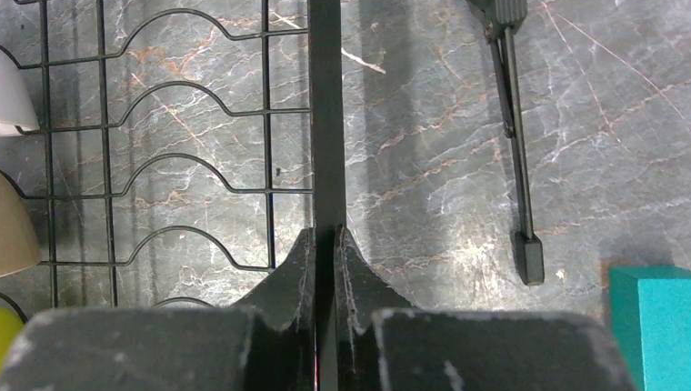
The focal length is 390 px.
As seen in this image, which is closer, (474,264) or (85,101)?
(474,264)

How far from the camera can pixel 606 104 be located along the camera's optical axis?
0.560ft

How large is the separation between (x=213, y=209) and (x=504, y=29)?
16.0 cm

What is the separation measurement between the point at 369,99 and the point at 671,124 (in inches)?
4.99

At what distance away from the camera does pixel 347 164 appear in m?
0.193

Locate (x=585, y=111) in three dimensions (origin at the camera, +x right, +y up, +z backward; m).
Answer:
(0.104, 0.036, -0.172)

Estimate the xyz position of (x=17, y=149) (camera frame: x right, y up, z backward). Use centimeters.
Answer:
(-20.5, 2.9, -23.6)

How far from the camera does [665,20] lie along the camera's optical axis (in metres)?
0.166

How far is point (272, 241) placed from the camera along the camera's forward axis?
202 mm

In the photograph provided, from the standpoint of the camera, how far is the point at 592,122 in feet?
0.563

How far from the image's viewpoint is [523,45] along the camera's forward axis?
17.7 centimetres

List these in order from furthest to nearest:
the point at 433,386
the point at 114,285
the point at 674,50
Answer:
1. the point at 114,285
2. the point at 674,50
3. the point at 433,386

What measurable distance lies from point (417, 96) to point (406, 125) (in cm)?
1.4

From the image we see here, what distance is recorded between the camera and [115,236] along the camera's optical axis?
22.1 cm

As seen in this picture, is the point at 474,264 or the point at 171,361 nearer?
the point at 171,361

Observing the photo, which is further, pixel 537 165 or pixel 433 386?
pixel 537 165

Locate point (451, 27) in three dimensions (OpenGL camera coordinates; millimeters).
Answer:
(49, 78, -183)

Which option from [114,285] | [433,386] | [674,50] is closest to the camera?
[433,386]

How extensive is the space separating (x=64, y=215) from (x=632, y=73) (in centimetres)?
30.3

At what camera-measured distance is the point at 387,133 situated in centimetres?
19.0

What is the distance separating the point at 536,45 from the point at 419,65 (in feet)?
0.168

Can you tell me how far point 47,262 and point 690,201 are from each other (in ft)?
1.086

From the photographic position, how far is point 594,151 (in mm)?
172
